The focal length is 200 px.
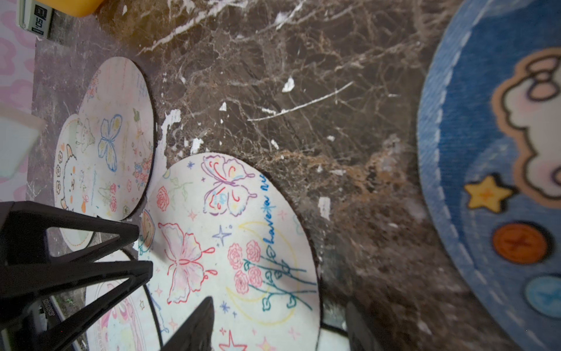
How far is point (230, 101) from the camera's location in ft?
0.45

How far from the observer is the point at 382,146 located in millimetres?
92

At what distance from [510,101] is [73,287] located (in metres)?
0.23

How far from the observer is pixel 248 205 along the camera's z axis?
129mm

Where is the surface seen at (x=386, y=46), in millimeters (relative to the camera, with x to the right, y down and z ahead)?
(50, -56, 91)

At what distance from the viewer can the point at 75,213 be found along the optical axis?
0.16 metres

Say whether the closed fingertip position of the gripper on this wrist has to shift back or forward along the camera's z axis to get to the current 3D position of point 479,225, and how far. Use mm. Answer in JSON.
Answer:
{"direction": "back", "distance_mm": 22}

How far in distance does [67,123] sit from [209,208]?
0.31m

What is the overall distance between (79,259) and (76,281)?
0.07 meters

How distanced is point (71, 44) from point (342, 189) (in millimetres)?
431

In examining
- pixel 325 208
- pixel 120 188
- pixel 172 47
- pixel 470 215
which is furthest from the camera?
pixel 120 188

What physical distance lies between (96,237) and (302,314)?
28.0 cm

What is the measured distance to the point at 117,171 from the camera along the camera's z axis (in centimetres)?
21.5

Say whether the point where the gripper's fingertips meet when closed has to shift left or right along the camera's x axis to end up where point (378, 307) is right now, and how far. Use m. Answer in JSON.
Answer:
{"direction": "right", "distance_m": 0.047}

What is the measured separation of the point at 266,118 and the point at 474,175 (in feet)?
0.33

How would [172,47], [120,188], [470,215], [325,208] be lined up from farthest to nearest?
[120,188] → [172,47] → [325,208] → [470,215]

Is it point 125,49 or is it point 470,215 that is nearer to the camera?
point 470,215

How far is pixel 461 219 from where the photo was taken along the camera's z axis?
0.249ft

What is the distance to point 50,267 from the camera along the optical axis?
0.11m

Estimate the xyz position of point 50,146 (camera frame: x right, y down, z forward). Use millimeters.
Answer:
(-397, -48, 341)

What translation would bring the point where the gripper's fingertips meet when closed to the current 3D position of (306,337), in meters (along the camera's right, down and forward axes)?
(0.015, 0.033, 0.013)

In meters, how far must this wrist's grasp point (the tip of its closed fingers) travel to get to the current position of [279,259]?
0.02

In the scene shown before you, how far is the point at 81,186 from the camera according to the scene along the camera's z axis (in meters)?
0.25

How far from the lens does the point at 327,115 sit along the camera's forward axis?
10.4cm

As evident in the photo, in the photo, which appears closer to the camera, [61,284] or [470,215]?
[470,215]

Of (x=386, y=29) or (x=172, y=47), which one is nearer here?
(x=386, y=29)

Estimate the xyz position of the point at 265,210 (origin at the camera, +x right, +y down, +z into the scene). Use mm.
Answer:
(-8, 20, 122)
